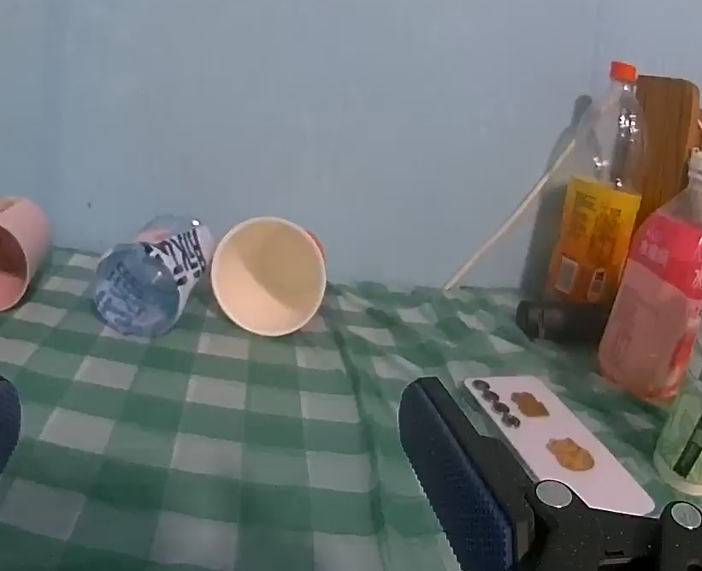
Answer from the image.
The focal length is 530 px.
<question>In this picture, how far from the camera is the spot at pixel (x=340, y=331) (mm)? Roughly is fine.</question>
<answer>Roughly 419 millimeters.</answer>
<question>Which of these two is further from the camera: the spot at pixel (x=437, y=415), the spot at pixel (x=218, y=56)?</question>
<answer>I think the spot at pixel (x=218, y=56).</answer>
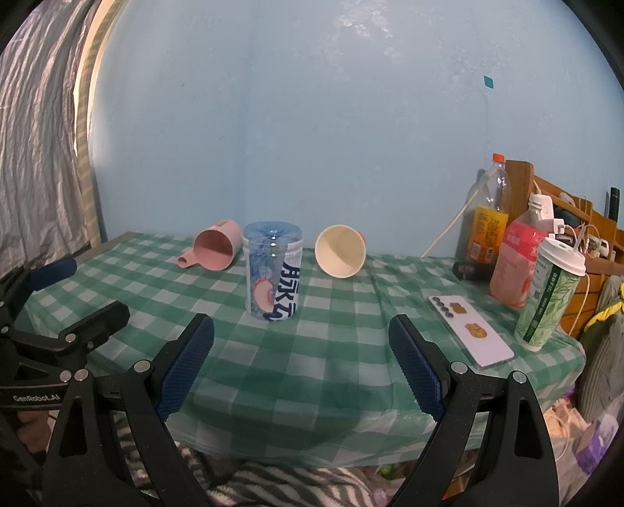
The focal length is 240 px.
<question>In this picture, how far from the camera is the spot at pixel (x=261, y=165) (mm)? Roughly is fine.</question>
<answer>Roughly 483 millimeters.</answer>
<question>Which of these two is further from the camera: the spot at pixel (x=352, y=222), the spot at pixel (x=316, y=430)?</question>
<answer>I think the spot at pixel (x=352, y=222).</answer>
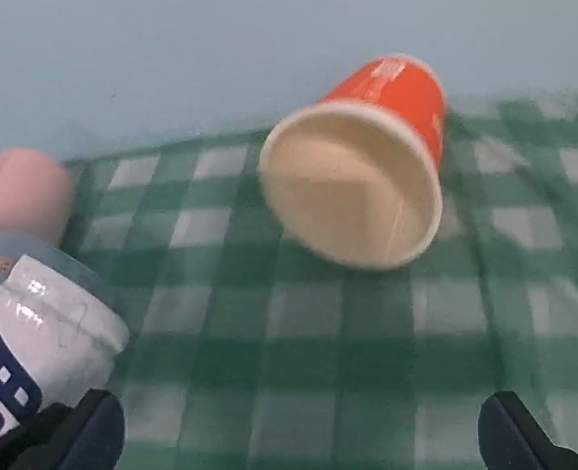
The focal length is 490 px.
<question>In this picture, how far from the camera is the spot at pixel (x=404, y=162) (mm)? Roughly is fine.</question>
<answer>Roughly 221 millimeters.</answer>
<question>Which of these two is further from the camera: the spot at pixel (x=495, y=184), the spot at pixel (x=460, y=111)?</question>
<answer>I think the spot at pixel (x=460, y=111).</answer>
